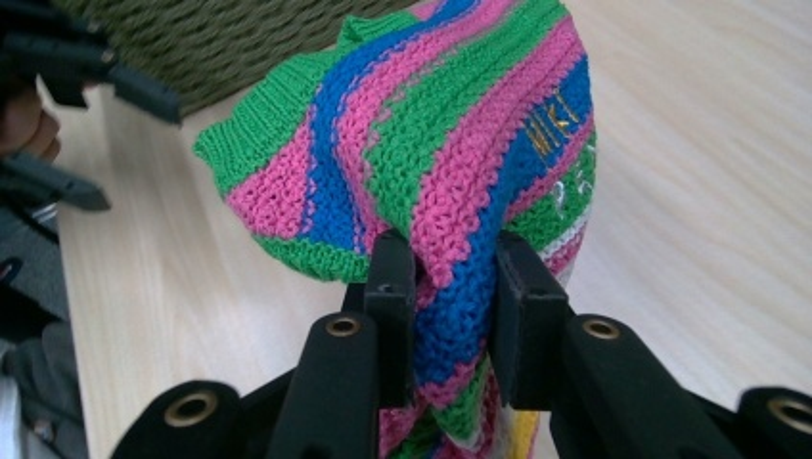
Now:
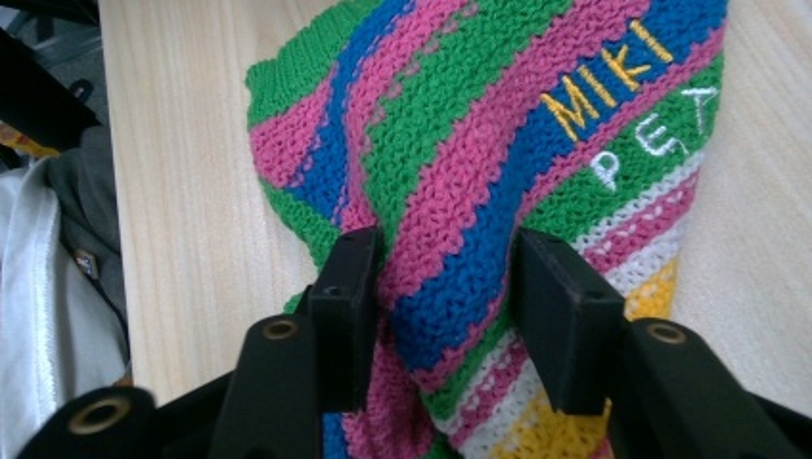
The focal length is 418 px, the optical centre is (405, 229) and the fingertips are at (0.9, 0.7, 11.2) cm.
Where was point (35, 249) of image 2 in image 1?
[3, 426]
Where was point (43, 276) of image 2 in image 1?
[10, 446]
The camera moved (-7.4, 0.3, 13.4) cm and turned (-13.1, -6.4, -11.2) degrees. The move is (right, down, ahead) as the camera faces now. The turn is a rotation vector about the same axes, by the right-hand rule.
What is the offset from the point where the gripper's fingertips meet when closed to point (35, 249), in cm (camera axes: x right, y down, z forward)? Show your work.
Match in image 1: (3, 426)
Lens distortion: small
Without the rotation = (3, 426) rotated by (13.1, 6.4, 11.2) degrees = (85, 243)
Disparity in x = 85 - 35 = 50 px
Pixels from centre = 85 - 405 = -320 px
Depth = (focal length * move right - pixels from centre * move ahead) / disparity = (418 * (-7.4) - (-320) * 13.4) / 50 = (-3093.2 - (-4288)) / 50 = 1194.8 / 50 = 23.9 cm
Right of the camera ≈ -21.4 cm
Down from the camera ≈ 1.2 cm
Offset = (right, down, depth) - fingertips = (-21.4, 1.2, 23.9) - (0.9, 0.7, 11.2) = (-22.3, 0.5, 12.7) cm
Is that point where the fingertips would close? no
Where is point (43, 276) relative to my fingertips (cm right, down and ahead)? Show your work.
Match in image 1: (10, 446)
Lens distortion: small
Without the rotation = (10, 446) rotated by (13.1, 6.4, 11.2) degrees = (91, 261)
Disparity in x = 91 - 43 = 48 px
Pixels from centre = 91 - 405 = -314 px
Depth = (focal length * move right - pixels from centre * move ahead) / disparity = (418 * (-7.4) - (-314) * 13.4) / 48 = (-3093.2 - (-4207.6)) / 48 = 1114.4 / 48 = 23.2 cm
Right of the camera ≈ -20.3 cm
Down from the camera ≈ 2.7 cm
Offset = (right, down, depth) - fingertips = (-20.3, 2.7, 23.2) - (0.9, 0.7, 11.2) = (-21.2, 2.0, 12.0) cm
Is that point where the fingertips would close? no
